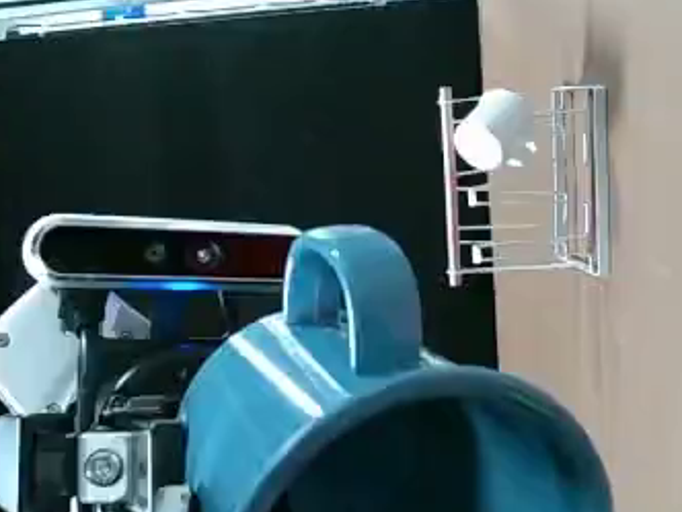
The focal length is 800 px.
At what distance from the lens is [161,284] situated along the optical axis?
263mm

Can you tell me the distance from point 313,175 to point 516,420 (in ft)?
4.328

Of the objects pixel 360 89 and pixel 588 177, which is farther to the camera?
pixel 360 89

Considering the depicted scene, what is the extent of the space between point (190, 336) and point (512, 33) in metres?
1.095

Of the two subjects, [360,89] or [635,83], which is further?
[360,89]

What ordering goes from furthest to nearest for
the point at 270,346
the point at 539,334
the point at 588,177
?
the point at 539,334, the point at 588,177, the point at 270,346

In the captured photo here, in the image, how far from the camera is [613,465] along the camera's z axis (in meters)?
1.034

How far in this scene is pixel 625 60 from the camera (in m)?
0.892

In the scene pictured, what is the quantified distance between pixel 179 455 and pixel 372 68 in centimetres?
129.6

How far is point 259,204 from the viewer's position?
1.452m

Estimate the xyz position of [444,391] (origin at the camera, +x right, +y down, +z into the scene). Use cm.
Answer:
(1.6, 2.1, 12.8)

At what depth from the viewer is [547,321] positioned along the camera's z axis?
121.9 cm

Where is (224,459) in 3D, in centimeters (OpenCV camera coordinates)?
(-2.0, 3.5, 13.6)

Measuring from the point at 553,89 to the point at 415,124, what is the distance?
41.1 cm

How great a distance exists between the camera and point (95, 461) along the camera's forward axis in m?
0.220

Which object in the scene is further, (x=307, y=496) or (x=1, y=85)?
(x=1, y=85)

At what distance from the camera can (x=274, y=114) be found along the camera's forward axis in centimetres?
143.0

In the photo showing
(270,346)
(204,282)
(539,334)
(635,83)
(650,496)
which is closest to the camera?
(270,346)

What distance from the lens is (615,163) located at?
940 millimetres

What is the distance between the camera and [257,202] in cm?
145.1

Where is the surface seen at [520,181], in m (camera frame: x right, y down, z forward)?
(0.270, -0.113, 1.234)

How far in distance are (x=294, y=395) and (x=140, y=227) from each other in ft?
0.496

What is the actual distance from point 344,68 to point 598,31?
0.566m
